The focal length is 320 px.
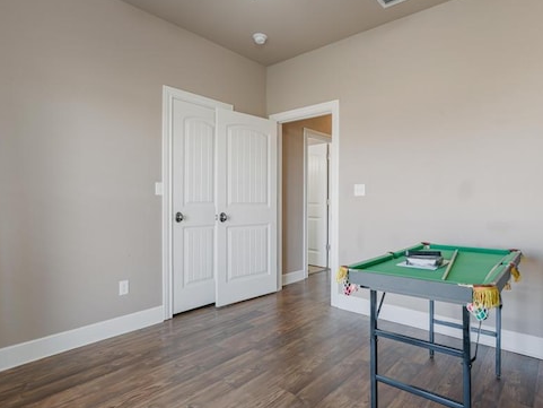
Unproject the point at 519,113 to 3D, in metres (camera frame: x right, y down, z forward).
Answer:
(1.88, -0.68, 2.27)

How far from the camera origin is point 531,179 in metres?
2.22

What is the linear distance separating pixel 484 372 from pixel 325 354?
108 cm

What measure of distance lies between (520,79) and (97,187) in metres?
3.44

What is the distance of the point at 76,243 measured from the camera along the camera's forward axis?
2.72 meters

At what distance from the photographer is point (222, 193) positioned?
11.8ft

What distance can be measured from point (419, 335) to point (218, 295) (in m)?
2.01

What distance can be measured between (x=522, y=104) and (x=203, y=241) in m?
3.11

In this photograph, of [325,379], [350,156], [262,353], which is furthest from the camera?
[350,156]

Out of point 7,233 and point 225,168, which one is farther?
point 225,168

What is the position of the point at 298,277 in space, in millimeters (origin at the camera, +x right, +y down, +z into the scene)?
(402, 1034, 4586)

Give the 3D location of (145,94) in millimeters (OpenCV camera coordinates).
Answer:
(-1146, -1012, 3109)

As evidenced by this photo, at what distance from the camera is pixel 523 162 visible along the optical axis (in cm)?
225

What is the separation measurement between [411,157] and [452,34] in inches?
42.8

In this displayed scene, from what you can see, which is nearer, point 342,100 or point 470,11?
point 470,11

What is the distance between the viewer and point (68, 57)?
268 cm

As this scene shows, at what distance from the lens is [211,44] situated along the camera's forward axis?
3608mm

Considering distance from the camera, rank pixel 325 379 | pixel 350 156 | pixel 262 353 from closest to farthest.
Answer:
pixel 325 379
pixel 262 353
pixel 350 156

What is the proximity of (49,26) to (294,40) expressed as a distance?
2.14 meters

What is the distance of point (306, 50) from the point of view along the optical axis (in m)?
3.69

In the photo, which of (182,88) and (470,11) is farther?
(182,88)

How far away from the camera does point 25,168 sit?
8.19 feet

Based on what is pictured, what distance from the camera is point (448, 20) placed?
264 cm
